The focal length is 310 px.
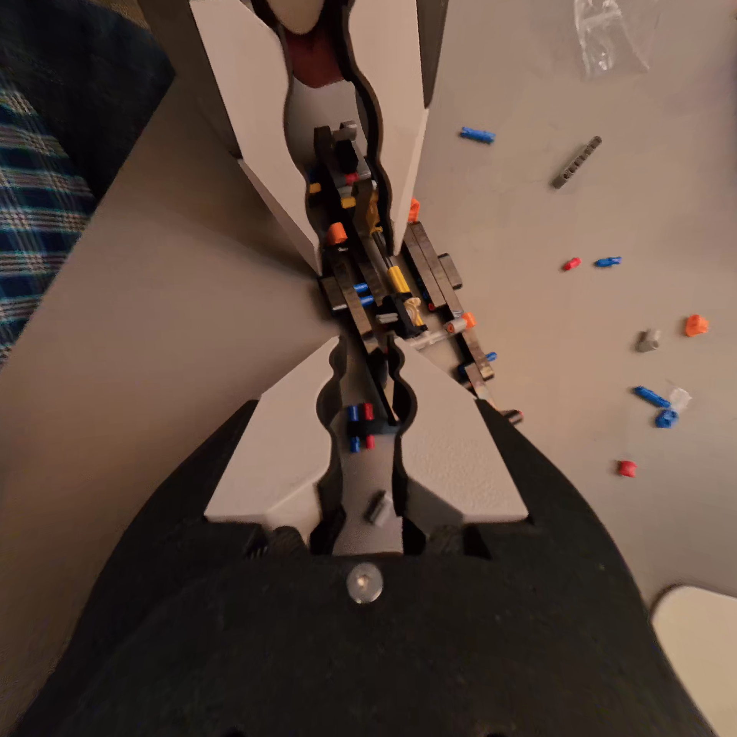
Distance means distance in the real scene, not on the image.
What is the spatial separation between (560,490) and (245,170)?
153mm

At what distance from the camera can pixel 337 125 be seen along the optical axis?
0.639 ft

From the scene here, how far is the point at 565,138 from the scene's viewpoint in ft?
0.764

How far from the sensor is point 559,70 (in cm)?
24.5

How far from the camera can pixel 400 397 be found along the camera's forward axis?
0.107 meters

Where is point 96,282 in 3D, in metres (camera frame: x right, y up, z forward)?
(-0.133, 0.042, 0.150)

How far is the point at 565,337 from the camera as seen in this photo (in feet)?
0.657

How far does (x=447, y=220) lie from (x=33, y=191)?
222 millimetres

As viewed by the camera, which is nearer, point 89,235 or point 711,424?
point 89,235

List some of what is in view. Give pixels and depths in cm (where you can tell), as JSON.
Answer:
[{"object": "long grey beam", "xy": [576, 161], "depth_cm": 22.0}, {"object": "assembly", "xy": [392, 287], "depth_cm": 17.9}, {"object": "orange connector", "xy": [696, 325], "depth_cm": 21.5}, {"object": "clear plastic bag", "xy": [610, 36]}]

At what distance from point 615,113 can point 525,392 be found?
250 millimetres

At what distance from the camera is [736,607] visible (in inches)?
7.29

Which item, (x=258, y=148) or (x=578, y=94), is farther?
(x=578, y=94)

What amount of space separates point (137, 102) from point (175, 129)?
0.146ft

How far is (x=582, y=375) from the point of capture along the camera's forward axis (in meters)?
0.198

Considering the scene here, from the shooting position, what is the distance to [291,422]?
0.280ft

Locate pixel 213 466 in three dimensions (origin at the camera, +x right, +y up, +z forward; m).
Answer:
(-0.036, -0.023, 0.072)

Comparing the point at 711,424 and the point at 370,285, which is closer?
the point at 370,285
